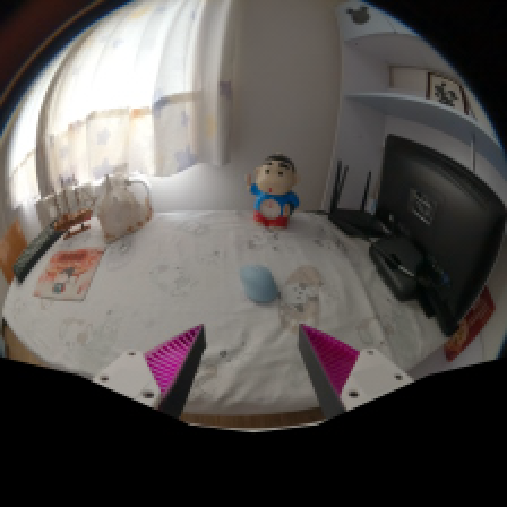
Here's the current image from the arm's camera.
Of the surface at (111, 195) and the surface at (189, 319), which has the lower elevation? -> The surface at (189, 319)
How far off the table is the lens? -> 31 centimetres
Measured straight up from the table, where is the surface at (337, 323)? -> 0 centimetres
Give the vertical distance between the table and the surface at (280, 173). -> 18 centimetres
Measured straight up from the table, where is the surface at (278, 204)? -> 8 centimetres
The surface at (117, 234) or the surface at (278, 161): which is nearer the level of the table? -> The surface at (117, 234)
